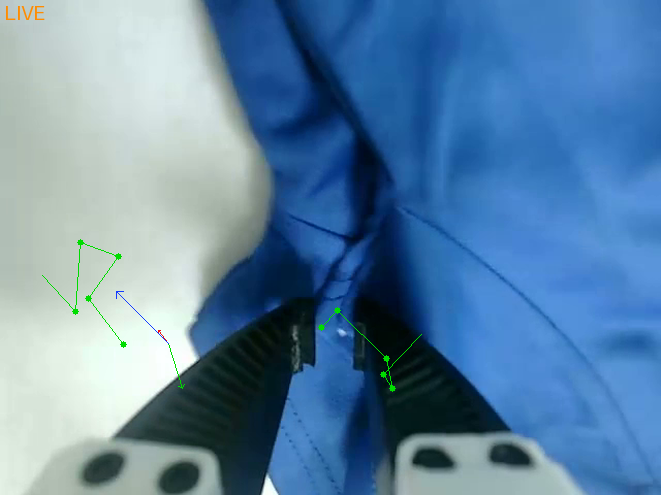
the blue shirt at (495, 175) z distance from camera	117 mm.
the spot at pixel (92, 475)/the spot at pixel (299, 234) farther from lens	The spot at pixel (299, 234).
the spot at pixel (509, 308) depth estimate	130 mm.
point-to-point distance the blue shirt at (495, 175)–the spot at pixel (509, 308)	38 mm.
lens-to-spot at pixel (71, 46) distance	98 mm.
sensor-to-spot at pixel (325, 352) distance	129 mm.
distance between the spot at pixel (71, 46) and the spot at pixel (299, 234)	63 mm.
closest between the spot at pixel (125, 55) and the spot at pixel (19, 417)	The spot at pixel (125, 55).
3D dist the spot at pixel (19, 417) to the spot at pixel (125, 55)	108 mm.
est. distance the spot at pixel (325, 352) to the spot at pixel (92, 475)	68 mm.
